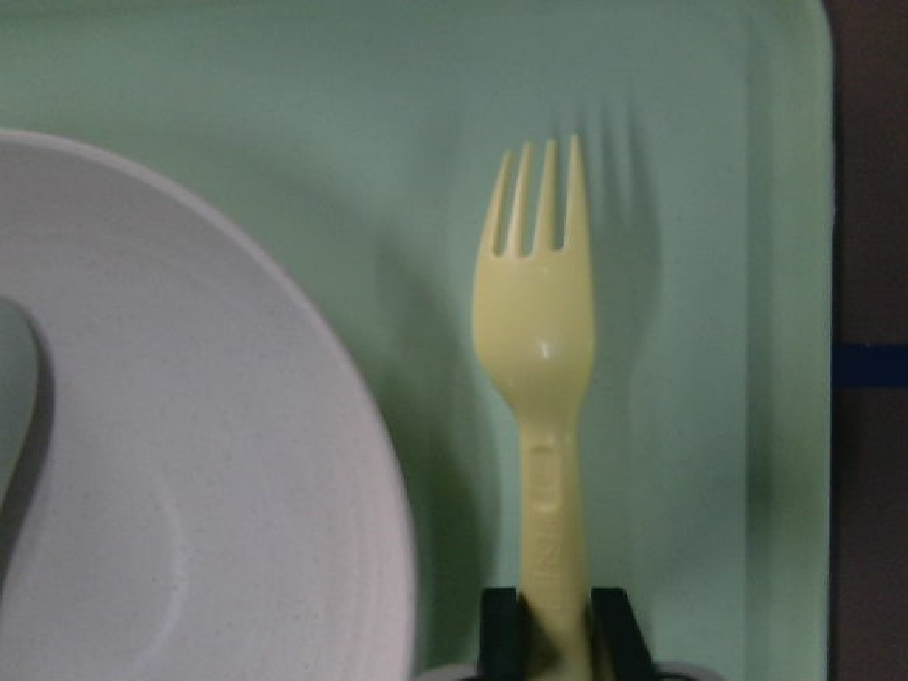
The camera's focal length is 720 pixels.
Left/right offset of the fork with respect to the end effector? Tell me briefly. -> About 5 millimeters left.
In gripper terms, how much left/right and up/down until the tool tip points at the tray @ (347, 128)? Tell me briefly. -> 48 millimeters left and 114 millimeters up.
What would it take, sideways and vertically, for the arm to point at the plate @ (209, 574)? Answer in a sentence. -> That's 82 millimeters left and 9 millimeters up.
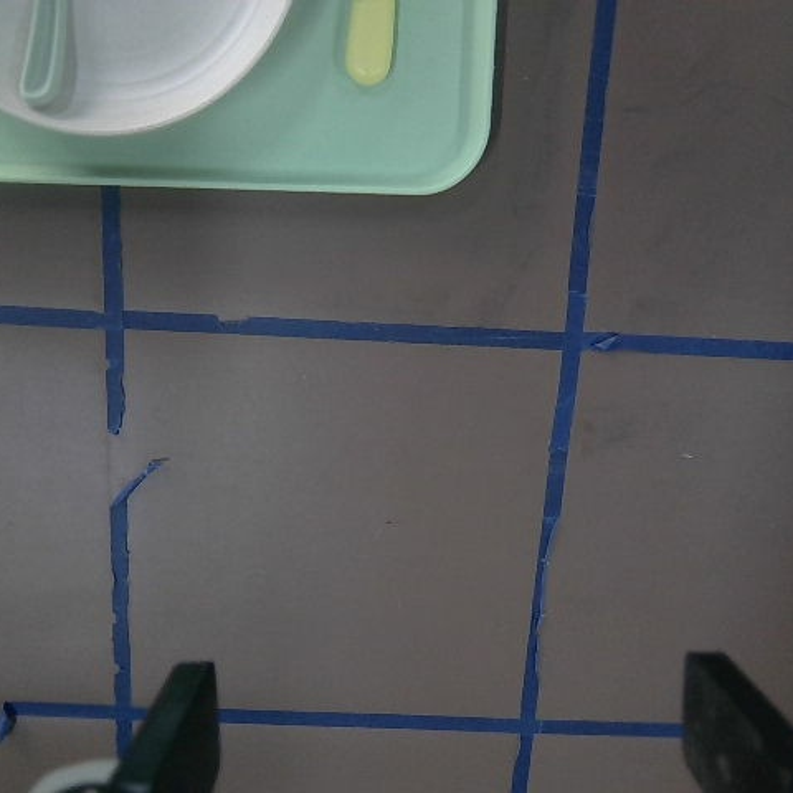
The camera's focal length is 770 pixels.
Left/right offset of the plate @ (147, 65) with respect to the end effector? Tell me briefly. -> About 129 millimeters left.
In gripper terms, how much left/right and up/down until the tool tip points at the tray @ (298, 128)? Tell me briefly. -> 59 millimeters left and 168 millimeters up.
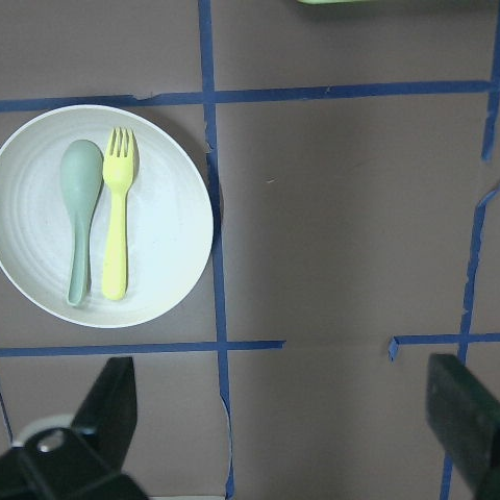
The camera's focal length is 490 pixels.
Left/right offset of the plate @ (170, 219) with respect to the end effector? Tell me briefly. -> About 86 millimeters left.
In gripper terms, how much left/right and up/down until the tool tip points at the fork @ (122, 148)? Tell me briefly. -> 122 millimeters left and 69 millimeters up.
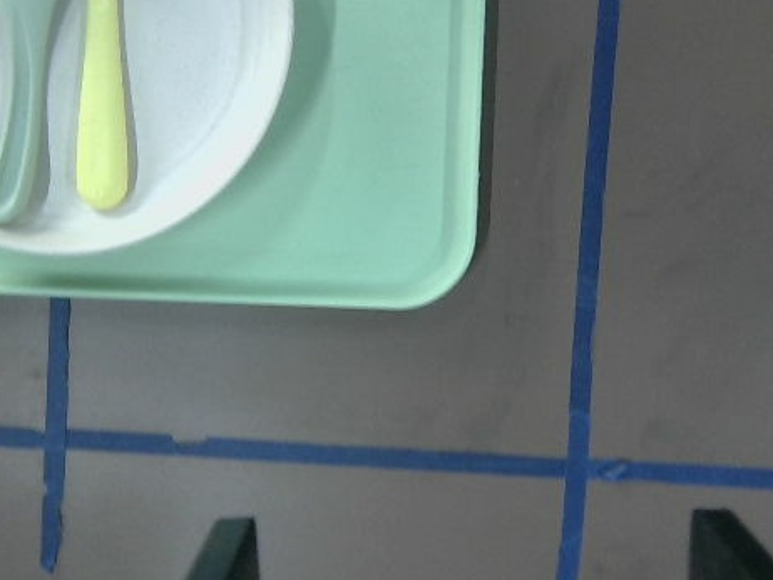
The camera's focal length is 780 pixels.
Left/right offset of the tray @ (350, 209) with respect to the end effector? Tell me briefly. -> About 42 millimeters left.
